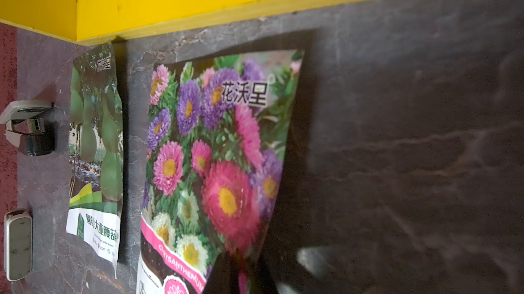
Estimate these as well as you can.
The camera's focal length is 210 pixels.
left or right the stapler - Left
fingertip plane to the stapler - 6.7in
